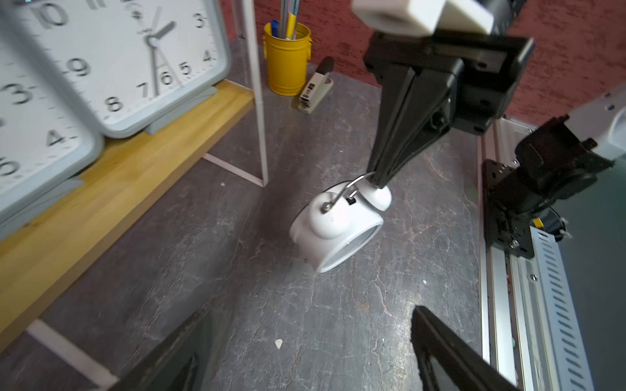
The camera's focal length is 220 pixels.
Operator question: is the clock near 138,54 to the gripper's left in this view? Format: JSON
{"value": true}
From what the wrist cam shows, up or down to be dead-on the clock near 138,54? Format: JSON
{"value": "up"}
Along the approach direction, how far must the gripper still advance to reach the clock near 138,54 in centimeters? Format: JSON
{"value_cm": 14.6}
